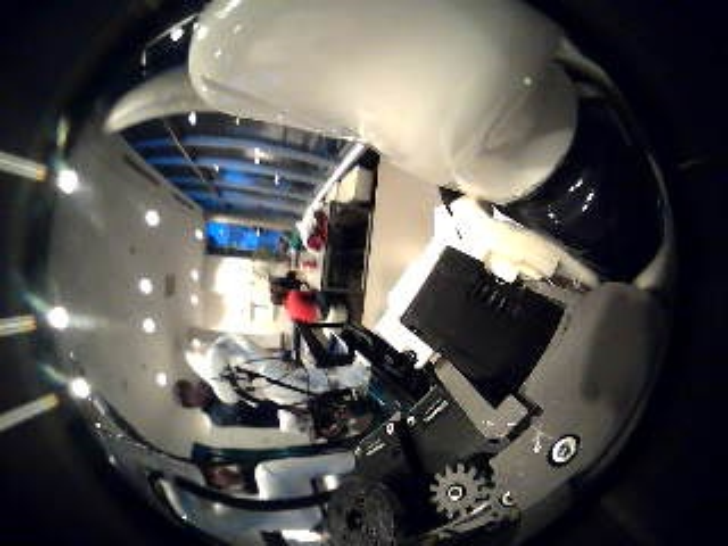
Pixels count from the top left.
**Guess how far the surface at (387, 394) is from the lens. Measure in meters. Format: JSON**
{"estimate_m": 0.52}

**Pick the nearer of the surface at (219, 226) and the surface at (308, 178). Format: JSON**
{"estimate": "surface at (308, 178)"}

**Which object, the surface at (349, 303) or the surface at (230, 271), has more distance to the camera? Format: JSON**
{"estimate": "surface at (230, 271)"}

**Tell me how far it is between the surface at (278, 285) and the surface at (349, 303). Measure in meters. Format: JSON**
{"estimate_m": 1.31}

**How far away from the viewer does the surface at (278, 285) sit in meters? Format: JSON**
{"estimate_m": 2.74}

